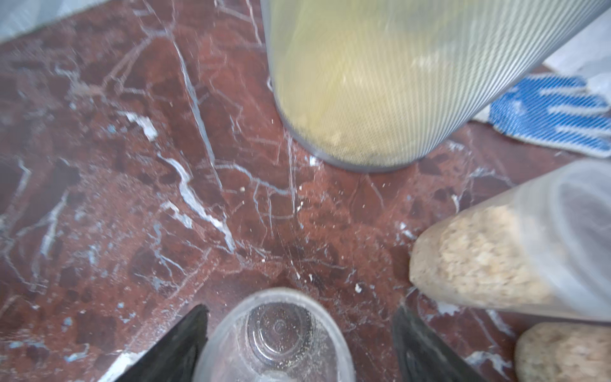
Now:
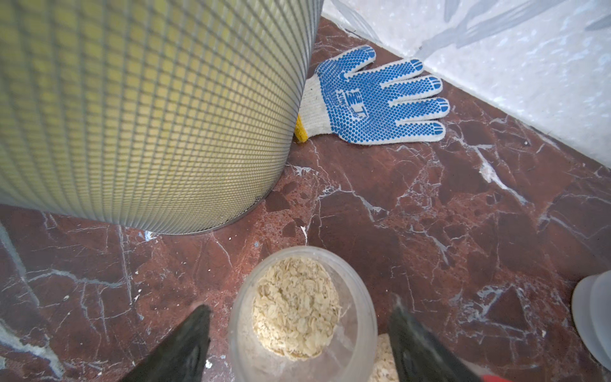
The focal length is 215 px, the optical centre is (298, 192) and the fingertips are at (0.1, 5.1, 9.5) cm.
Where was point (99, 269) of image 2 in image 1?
[270, 175]
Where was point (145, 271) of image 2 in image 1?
[308, 189]
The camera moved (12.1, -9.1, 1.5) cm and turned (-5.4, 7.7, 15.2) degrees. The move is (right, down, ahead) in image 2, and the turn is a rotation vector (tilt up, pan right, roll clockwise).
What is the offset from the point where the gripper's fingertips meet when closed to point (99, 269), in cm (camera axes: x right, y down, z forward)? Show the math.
Match in image 1: (270, 175)
Lens distortion: small
Without the rotation = (270, 175) rotated by (5.4, -7.7, -15.2) degrees = (233, 166)
Disparity in x = 233 - 99 = 134 px
Pixels from centre = 233 - 298 = -65 px
Depth = (focal length * move right - pixels from centre * move ahead) / disparity = (215 * 12.1 - (-65) * 1.5) / 134 = (2601.5 - (-97.5)) / 134 = 2699 / 134 = 20.1 cm
Right of the camera ≈ -18.7 cm
Down from the camera ≈ 6.8 cm
Offset = (right, down, depth) - fingertips = (-18.7, 6.8, 20.1) - (0.1, 5.1, 9.5) = (-18.8, 1.7, 10.6) cm
Between the fingers? no
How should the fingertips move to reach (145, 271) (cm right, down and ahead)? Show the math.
Match in image 1: (308, 189)
Lens distortion: small
Without the rotation = (308, 189) rotated by (5.4, -7.7, -15.2) degrees = (275, 170)
Disparity in x = 275 - 145 = 130 px
Pixels from centre = 275 - 298 = -23 px
Depth = (focal length * move right - pixels from centre * move ahead) / disparity = (215 * 12.1 - (-23) * 1.5) / 130 = (2601.5 - (-34.5)) / 130 = 2636 / 130 = 20.3 cm
Right of the camera ≈ -14.4 cm
Down from the camera ≈ 6.9 cm
Offset = (right, down, depth) - fingertips = (-14.4, 6.9, 20.3) - (0.1, 5.1, 9.5) = (-14.5, 1.8, 10.8) cm
Between the fingers? no
